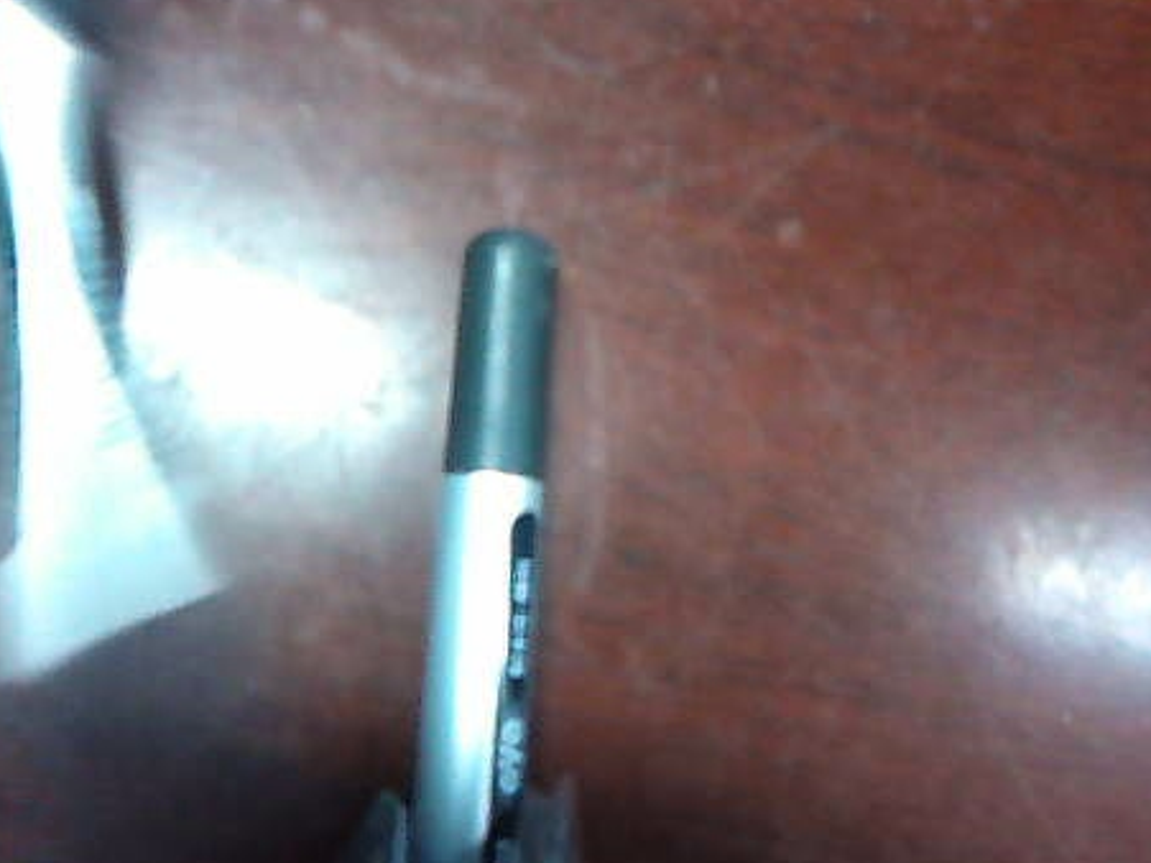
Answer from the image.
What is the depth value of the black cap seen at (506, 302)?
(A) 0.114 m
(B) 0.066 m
A
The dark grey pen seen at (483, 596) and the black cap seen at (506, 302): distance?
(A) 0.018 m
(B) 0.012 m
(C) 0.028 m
C
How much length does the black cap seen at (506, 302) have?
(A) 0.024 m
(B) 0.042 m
A
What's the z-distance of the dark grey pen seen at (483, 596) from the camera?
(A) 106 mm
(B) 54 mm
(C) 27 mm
A
